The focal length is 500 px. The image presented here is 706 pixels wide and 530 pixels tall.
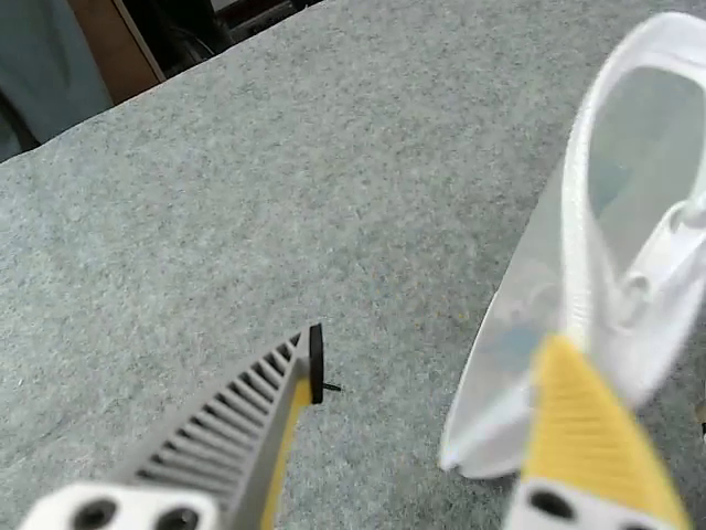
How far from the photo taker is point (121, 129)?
0.484 meters

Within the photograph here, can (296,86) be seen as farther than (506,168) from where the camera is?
Yes

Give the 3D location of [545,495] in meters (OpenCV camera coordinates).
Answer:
(0.030, 0.034, 0.073)

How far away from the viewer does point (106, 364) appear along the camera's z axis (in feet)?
1.172

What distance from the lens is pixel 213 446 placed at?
0.288 ft

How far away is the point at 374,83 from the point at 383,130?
0.060 metres

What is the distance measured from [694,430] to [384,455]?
174 millimetres

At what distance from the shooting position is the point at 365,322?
1.125ft

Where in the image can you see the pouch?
[618,254]

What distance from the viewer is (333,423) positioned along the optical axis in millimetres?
313

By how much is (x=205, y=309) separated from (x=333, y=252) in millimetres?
103

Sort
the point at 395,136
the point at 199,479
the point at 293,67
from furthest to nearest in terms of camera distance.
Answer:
1. the point at 293,67
2. the point at 395,136
3. the point at 199,479

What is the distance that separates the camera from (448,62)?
0.457 meters

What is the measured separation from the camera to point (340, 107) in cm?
45.1

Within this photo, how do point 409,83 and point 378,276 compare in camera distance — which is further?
point 409,83

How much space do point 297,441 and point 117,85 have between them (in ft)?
3.309

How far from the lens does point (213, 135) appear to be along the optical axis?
1.509 ft

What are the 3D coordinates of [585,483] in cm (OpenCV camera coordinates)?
(3.9, 3.5, 8.0)
